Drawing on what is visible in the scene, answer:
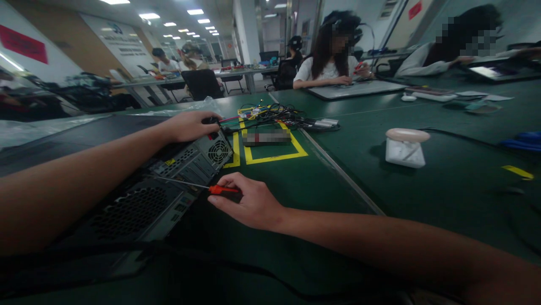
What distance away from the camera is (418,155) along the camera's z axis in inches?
12.92

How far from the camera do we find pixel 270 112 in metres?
0.625

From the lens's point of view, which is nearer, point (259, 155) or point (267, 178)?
point (267, 178)

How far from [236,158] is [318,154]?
24.9cm

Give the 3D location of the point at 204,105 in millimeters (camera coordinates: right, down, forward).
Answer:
(-280, -292, 624)

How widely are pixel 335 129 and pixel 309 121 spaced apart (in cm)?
10.7

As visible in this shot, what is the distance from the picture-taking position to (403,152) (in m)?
0.340

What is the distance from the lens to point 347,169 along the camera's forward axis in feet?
1.126

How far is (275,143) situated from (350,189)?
279mm

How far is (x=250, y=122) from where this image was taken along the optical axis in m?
0.614

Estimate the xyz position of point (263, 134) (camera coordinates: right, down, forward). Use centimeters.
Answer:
(-0.3, -8.6, 48.4)

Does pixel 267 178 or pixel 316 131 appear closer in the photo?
pixel 267 178

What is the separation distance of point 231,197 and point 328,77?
50.23 inches

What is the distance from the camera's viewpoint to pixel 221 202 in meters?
0.208

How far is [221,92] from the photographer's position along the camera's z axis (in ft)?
7.448

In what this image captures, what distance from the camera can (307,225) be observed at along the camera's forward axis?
0.196m

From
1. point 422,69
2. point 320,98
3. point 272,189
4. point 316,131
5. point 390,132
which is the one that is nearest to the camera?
point 272,189

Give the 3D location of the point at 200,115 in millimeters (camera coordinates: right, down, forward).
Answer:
(-128, -98, 267)

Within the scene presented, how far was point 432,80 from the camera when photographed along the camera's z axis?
3.424 ft

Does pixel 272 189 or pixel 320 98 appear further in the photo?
pixel 320 98

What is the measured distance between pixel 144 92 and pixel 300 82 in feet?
10.426

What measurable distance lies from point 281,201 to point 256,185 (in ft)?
0.390

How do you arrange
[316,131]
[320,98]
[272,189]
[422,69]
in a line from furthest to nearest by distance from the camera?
[422,69], [320,98], [316,131], [272,189]
